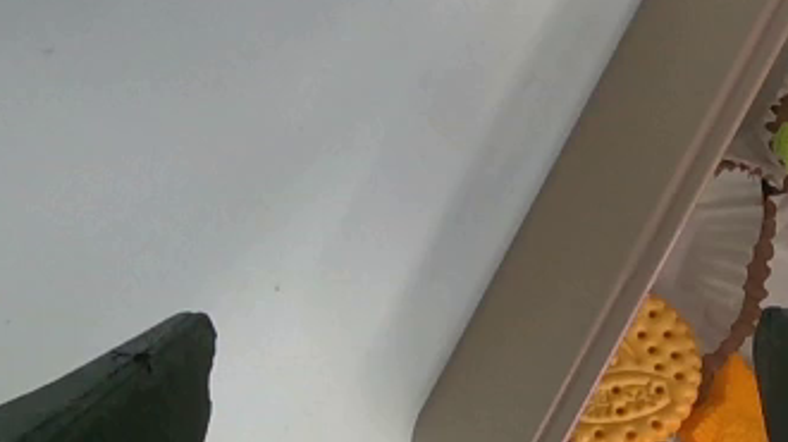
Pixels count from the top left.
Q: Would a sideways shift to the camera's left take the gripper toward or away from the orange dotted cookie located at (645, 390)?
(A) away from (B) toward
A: (A) away from
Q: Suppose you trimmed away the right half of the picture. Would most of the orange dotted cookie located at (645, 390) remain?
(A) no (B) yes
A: (A) no
